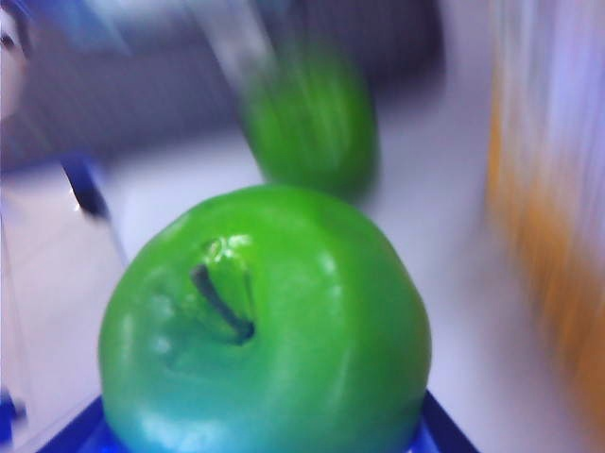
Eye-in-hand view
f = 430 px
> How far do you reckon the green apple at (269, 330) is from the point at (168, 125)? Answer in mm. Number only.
349
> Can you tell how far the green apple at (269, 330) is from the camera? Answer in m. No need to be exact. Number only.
0.08
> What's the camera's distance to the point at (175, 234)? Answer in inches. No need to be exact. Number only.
4
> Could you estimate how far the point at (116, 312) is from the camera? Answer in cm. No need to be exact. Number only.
9
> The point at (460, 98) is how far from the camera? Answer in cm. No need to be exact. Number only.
32
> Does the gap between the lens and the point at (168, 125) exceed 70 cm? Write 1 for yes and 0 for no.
0
